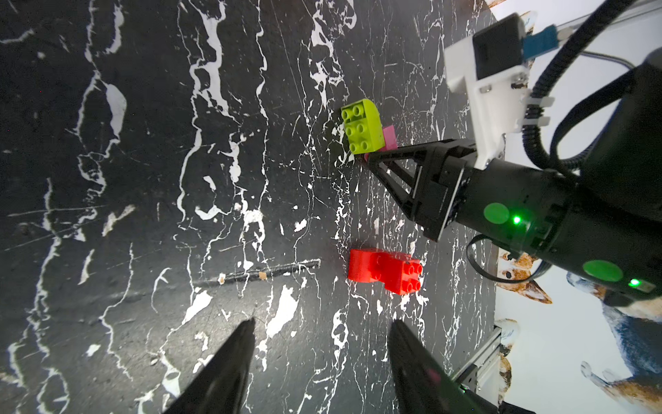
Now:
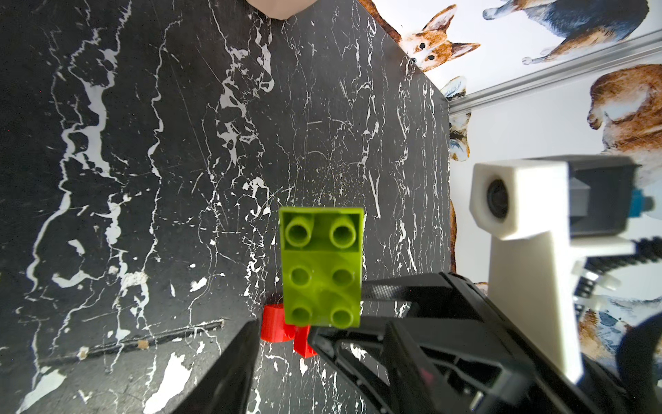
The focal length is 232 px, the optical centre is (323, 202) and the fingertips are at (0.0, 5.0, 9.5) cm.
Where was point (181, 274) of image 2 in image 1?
[287, 215]
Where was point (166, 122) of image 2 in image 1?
[269, 60]
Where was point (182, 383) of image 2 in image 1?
[292, 312]
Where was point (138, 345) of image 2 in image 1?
[259, 275]
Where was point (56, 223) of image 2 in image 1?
[193, 159]
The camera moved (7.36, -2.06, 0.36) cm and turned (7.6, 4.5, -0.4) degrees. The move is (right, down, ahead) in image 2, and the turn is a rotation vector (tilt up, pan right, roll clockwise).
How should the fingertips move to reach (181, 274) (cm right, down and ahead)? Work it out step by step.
In image 1: (287, 215)
Lens distortion: small
With the camera's turn undone = (287, 215) rotated by (-7.6, -4.5, 0.4) degrees = (267, 246)
Shift in x = 267 − 181 = 86 px
Pixels from centre = 267 − 323 = -56 px
Depth = (focal length × move right − pixels from centre × move ahead) ÷ shift = (232 × 7.36 − (-56) × 0.36) ÷ 86 = (1707.52 − (-20.16)) ÷ 86 = 1727.68 ÷ 86 = 20.1 cm
Right of the camera ≈ -12.2 cm
Down from the camera ≈ 5.9 cm
From the fingertips = (right, down, depth) − fingertips = (-12.2, 5.9, 20.1) − (0.0, 5.0, 9.5) = (-12.2, 0.9, 10.6) cm
Between the fingers? no
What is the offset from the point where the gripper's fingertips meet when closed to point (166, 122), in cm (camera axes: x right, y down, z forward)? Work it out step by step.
In image 1: (269, 60)
Lens distortion: small
With the camera's turn undone = (269, 60) rotated by (-7.6, -4.5, 0.4) degrees = (255, 97)
Shift in x = 255 − 166 = 89 px
Pixels from centre = 255 − 323 = -68 px
Depth = (focal length × move right − pixels from centre × move ahead) ÷ shift = (232 × 7.36 − (-68) × 0.36) ÷ 89 = (1707.52 − (-24.48)) ÷ 89 = 1732 ÷ 89 = 19.5 cm
Right of the camera ≈ -13.2 cm
Down from the camera ≈ -6.2 cm
From the fingertips = (right, down, depth) − fingertips = (-13.2, -6.2, 19.5) − (0.0, 5.0, 9.5) = (-13.2, -11.2, 10.0) cm
Between the fingers? no
